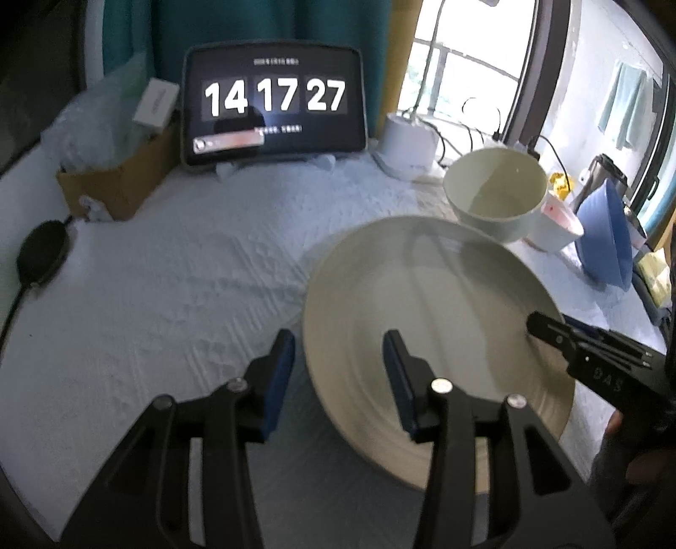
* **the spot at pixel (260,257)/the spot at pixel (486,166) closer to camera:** the spot at pixel (260,257)
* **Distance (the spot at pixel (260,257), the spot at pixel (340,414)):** 137 mm
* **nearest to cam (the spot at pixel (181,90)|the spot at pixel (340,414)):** the spot at pixel (340,414)
